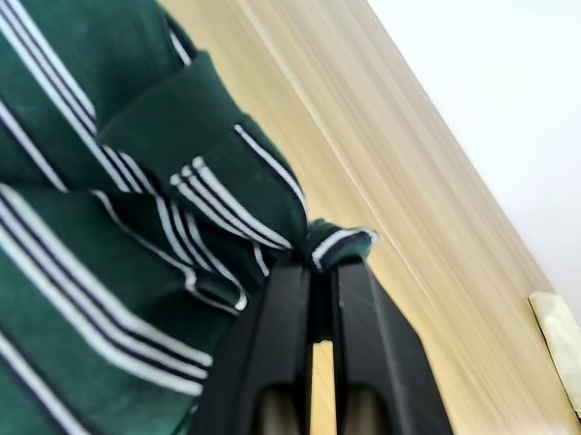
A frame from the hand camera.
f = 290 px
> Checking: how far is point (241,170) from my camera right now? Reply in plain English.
Point (241,170) lies at roughly 0.095m from the camera.
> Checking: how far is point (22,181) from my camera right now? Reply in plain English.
Point (22,181) lies at roughly 0.107m from the camera.
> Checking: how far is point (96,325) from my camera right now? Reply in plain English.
Point (96,325) lies at roughly 0.093m from the camera.
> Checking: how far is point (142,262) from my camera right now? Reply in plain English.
Point (142,262) lies at roughly 0.106m from the camera.
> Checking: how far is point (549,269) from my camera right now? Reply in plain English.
Point (549,269) lies at roughly 0.528m from the camera.
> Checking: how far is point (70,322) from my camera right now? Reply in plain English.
Point (70,322) lies at roughly 0.092m from the camera.
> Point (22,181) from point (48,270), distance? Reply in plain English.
The distance from point (22,181) to point (48,270) is 0.037m.
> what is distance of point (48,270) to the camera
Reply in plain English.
In camera coordinates, point (48,270) has a depth of 0.095m.
